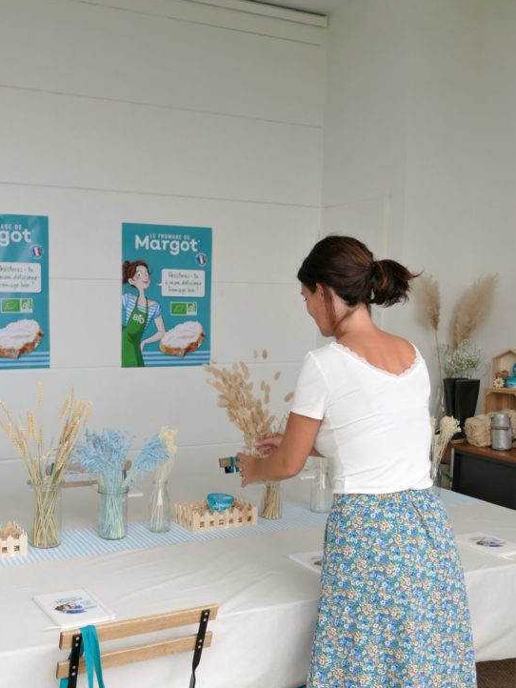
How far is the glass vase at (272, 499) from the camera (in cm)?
274.4
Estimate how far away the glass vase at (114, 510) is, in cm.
246.7
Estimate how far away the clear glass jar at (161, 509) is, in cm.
255.9
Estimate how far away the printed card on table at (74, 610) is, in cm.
191.9
